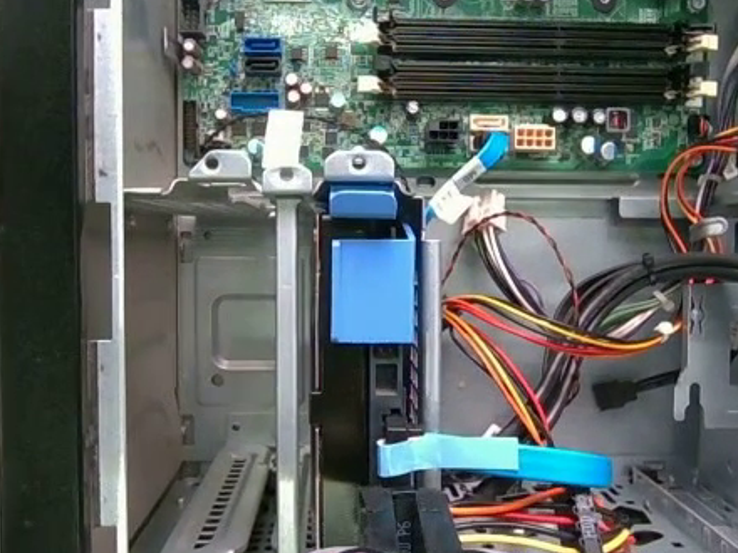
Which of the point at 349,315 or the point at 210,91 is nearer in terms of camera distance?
the point at 349,315

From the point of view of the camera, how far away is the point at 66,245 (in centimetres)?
14.6

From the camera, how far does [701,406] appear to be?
0.274 m

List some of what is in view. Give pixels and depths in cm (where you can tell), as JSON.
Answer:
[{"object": "disk", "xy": [371, 352], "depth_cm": 17.0}, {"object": "metal bay wall", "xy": [285, 403], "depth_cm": 17.0}, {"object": "green motherboard", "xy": [498, 34], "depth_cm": 29.7}, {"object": "light-blue flat cable", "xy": [498, 461]}]

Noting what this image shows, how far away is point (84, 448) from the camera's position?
5.94 inches

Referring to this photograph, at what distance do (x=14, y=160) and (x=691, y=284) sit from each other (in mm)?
245

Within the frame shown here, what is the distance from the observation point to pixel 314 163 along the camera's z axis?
30.2cm

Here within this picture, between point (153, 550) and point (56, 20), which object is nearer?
point (56, 20)

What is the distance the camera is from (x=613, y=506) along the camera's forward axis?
0.295m

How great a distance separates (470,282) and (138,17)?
0.600 feet

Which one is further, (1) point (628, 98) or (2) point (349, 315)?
(1) point (628, 98)

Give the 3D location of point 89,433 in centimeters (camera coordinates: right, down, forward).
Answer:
(-6.4, 3.6, 15.2)

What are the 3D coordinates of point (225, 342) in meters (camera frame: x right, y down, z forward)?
(-0.069, 0.032, 0.318)

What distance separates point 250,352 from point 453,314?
10.2 cm

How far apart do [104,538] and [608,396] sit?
0.812 ft

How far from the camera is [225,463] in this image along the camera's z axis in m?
0.296

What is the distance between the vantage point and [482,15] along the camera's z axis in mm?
301

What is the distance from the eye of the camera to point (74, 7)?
144 millimetres
